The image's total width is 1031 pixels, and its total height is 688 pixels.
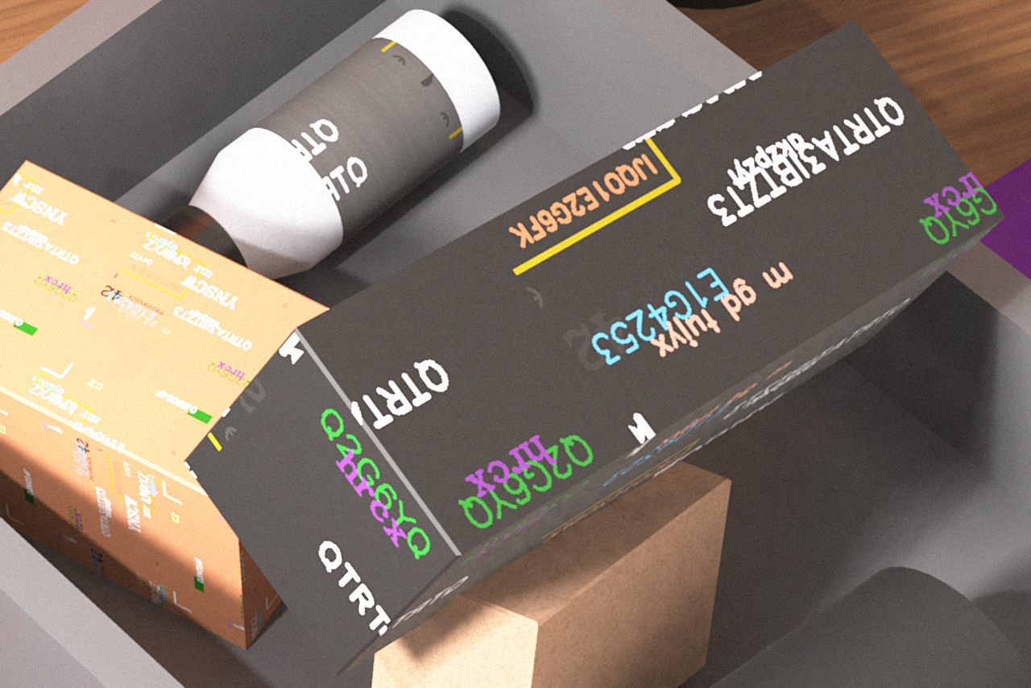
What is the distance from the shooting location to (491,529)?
87.9 cm

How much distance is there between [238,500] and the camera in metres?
0.93

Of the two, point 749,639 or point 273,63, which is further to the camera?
point 273,63

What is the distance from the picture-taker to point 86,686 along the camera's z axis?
3.160 ft

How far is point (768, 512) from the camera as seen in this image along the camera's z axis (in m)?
1.07

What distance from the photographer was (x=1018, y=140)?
1.15 m

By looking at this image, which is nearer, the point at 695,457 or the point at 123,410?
the point at 123,410

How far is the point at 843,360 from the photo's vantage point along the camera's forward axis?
1.10 metres

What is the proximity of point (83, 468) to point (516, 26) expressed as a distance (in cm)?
20.5

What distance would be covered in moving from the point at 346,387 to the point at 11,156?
225 mm

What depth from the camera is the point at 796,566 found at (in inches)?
41.77

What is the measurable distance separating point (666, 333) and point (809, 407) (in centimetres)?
17.1

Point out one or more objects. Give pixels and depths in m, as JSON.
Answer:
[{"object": "bottle", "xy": [343, 149], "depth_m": 1.091}]

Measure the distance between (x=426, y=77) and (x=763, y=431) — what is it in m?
0.14

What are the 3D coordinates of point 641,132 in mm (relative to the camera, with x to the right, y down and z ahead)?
(36, -61, 1108)

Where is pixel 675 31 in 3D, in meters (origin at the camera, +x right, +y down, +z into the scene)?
(0.045, -0.087, 1.076)

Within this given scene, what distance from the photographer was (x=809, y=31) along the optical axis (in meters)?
1.18
